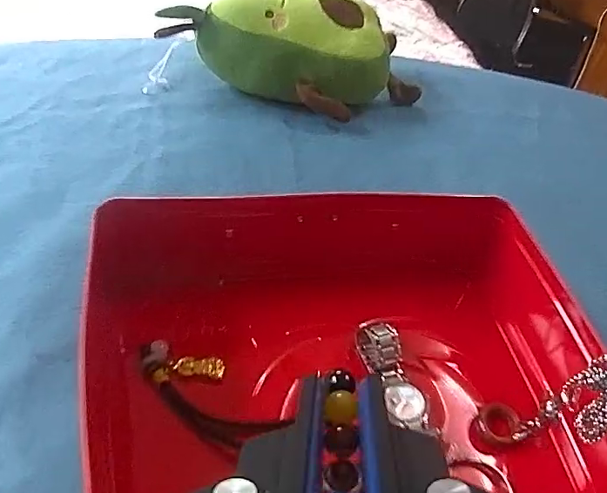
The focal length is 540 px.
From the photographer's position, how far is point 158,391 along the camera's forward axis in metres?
0.258

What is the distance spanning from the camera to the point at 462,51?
156.8 cm

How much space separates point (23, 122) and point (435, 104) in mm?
397

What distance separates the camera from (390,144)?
1.493 ft

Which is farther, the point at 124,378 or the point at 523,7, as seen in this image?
the point at 523,7

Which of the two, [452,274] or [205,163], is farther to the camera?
[205,163]

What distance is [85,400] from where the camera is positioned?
0.182m

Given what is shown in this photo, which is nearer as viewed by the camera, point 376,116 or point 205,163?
point 205,163

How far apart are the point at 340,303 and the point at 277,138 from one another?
170 mm

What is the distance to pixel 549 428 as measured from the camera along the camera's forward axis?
27.4cm

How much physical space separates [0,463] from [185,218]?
6.21 inches

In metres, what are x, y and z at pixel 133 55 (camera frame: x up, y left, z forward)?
(0.195, 0.175, 0.504)

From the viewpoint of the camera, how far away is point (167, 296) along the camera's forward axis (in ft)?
0.985

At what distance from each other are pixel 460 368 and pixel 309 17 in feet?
1.008

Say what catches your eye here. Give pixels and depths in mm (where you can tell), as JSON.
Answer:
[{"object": "multicoloured bead bracelet", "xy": [340, 448]}, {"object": "green avocado plush toy", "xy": [293, 47], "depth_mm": 426}, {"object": "brown ring", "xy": [495, 424]}, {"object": "silver watch", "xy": [391, 380]}, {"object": "red tray", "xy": [303, 258], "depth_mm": 315}, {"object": "silver chain necklace", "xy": [594, 422]}]

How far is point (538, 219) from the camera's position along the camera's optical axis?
422 mm

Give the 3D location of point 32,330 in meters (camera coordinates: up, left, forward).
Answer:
(-0.045, 0.150, 0.265)

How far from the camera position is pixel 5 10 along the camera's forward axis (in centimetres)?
125.6
